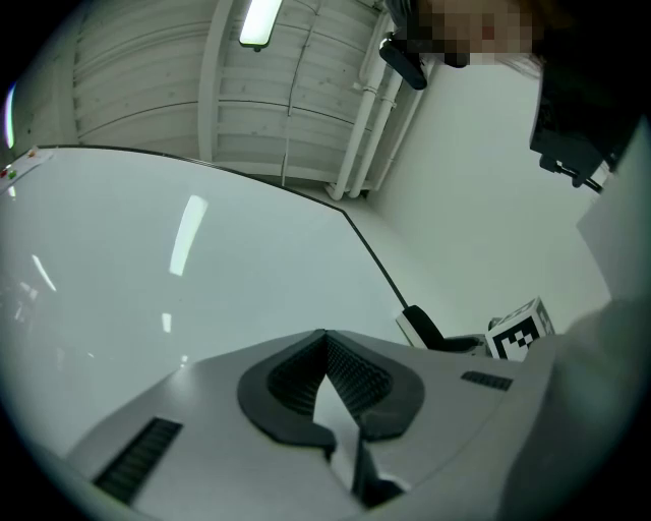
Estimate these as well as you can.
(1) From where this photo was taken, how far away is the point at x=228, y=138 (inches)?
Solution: 39.8
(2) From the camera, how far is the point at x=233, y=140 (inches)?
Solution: 40.9
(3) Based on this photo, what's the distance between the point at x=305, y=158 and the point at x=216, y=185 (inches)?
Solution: 55.2
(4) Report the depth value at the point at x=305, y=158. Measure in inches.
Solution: 54.4
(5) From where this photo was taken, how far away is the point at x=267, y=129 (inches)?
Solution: 42.3
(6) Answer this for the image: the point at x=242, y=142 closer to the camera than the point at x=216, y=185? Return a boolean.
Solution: False
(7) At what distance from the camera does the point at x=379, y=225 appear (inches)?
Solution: 53.4
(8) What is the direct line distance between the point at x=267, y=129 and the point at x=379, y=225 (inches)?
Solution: 52.8
